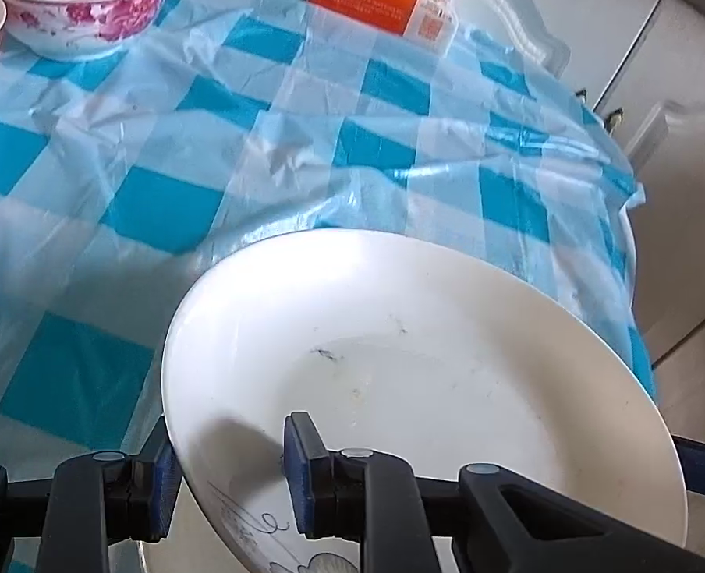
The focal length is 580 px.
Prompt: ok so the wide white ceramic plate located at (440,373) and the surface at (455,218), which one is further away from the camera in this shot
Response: The surface at (455,218).

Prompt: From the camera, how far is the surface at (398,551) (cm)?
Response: Approx. 7.1 centimetres.

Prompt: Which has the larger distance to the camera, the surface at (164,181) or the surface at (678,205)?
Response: The surface at (678,205).

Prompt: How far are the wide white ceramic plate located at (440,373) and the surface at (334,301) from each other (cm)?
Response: Approx. 4.6 centimetres.

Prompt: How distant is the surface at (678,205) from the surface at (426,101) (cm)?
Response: Approx. 45.7 centimetres.

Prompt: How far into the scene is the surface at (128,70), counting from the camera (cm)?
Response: Approx. 35.5 centimetres.

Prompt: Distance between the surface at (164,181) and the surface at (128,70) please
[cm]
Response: Approx. 11.1 centimetres.

